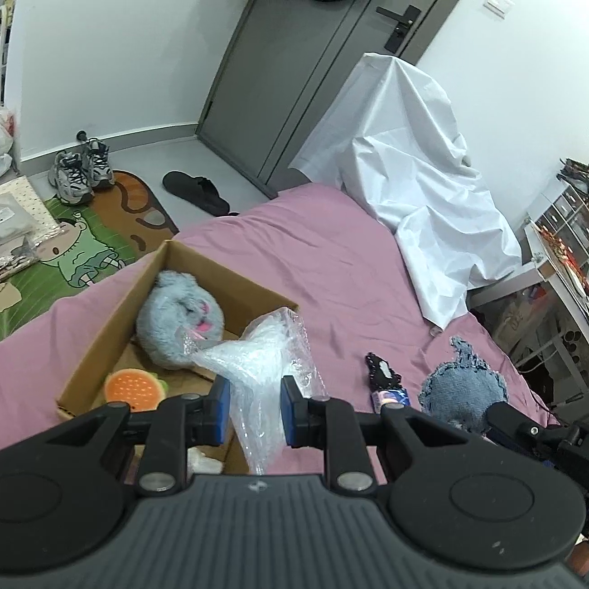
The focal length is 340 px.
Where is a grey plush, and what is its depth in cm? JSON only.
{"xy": [179, 321], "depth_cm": 30.5}
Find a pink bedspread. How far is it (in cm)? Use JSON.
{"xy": [350, 271], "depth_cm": 55.8}
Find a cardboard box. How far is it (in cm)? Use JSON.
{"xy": [115, 326], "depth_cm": 27.3}
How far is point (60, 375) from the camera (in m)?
0.286
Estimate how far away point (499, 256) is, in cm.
66.3
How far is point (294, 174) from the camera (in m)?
1.328
